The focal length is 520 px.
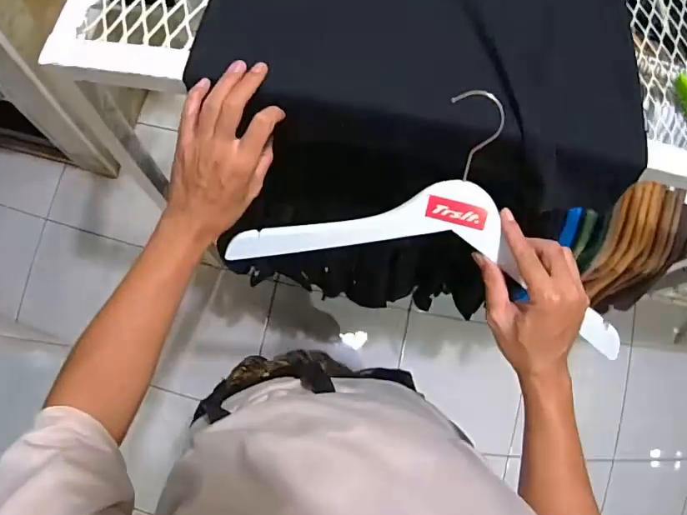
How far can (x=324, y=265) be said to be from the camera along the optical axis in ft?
2.75

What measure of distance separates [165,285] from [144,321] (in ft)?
0.12

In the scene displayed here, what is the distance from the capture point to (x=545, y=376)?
433 mm

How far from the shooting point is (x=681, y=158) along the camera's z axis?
472mm

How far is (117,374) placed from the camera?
0.40m

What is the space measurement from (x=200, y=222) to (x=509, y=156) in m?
0.29

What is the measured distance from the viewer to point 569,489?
0.41 meters

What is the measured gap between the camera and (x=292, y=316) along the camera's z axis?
1.50 meters

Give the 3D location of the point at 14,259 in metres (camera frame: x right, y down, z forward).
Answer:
(-1.079, 0.042, 1.448)

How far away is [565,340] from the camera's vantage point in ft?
1.41

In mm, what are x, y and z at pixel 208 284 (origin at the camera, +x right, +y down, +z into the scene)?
(-389, 82, 1459)

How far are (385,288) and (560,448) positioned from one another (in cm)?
49.9

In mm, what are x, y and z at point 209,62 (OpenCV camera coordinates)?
(-126, -181, 446)

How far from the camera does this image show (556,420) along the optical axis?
1.420 feet

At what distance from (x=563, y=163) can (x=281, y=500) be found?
39.1cm

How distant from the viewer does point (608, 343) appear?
0.48 meters
